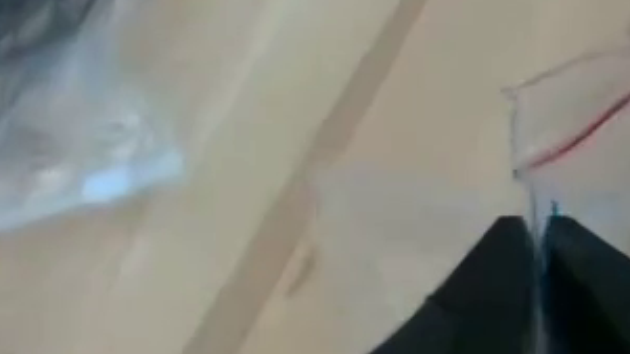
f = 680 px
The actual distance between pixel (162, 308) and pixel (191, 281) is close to 1.1 cm.
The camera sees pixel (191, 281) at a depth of 22.8 cm.
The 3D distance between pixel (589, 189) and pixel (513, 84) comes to 4.8 cm.
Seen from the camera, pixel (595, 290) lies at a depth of 7.3 cm.
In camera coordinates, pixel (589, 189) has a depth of 22.3 cm.
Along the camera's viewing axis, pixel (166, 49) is 26.0 cm out.
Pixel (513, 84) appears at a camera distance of 24.0 cm.
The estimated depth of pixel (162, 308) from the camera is 22.6 cm.
